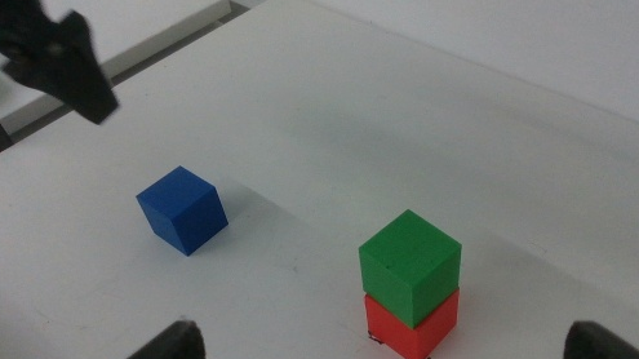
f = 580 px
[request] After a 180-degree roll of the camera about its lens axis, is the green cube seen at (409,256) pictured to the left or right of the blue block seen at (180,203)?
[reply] left
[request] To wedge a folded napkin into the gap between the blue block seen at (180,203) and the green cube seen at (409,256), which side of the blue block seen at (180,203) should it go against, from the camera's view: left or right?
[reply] right
